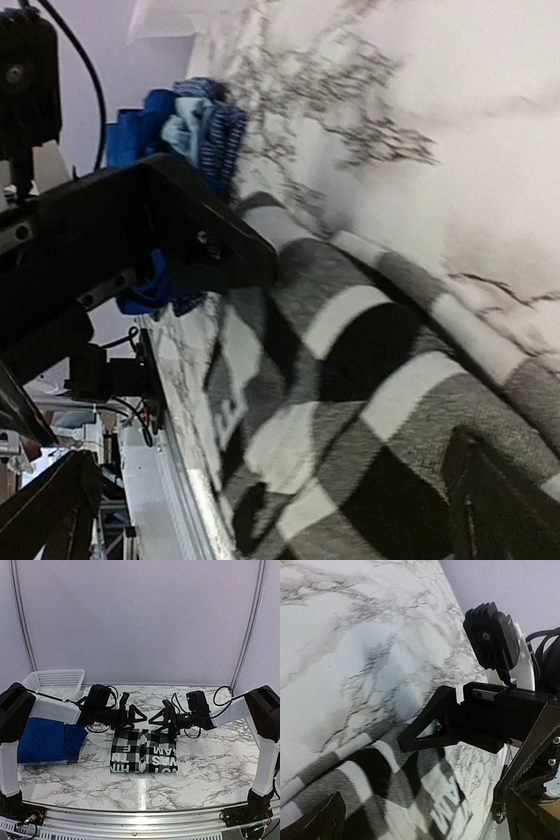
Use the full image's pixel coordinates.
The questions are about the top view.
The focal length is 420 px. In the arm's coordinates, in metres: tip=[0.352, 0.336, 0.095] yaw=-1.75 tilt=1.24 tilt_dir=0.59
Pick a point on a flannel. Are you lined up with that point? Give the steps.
Flannel: at (368, 391)
Going straight down, the gripper lands at: (384, 458)
Offset right in the image ~ -0.006 m
Offset up in the image ~ 0.020 m
Image right, in the arm's axes = (cos(yaw), sin(yaw)) = (cos(-1.75), sin(-1.75)) = (-0.178, -0.984)
Image up, in the arm's axes = (-sin(yaw), cos(yaw)) = (0.984, -0.178)
Move = offset right * image right + offset up * image up = -0.006 * (-0.178, -0.984) + 0.020 * (0.984, -0.178) = (0.021, 0.002) m
Target = tip + move = (0.352, 0.336) + (0.021, 0.002) = (0.373, 0.338) m
Distance to move = sqrt(0.021**2 + 0.002**2) = 0.021 m
Lined up (within 0.02 m)? 0.021 >= 0.02, so no
